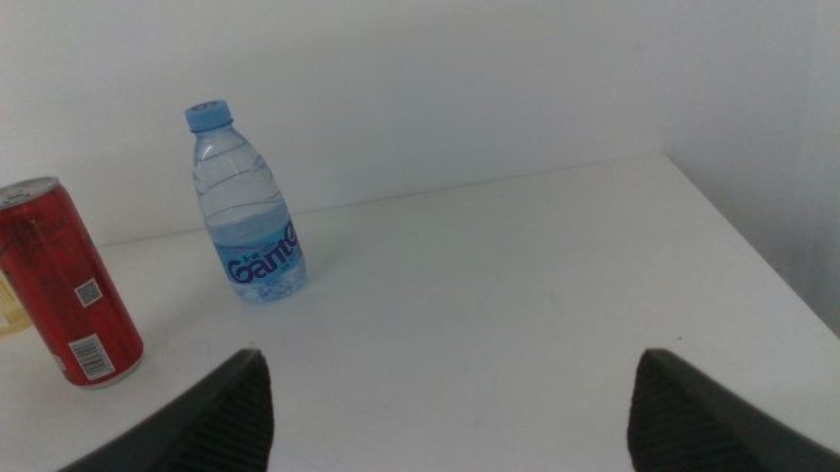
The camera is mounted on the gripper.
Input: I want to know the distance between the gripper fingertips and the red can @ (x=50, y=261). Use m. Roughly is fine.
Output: 0.37 m
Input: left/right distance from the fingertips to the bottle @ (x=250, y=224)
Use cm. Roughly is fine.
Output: Left by 14 cm
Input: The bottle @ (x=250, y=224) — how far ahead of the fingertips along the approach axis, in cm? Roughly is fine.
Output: 34 cm
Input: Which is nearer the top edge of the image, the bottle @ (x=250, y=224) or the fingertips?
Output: The bottle @ (x=250, y=224)
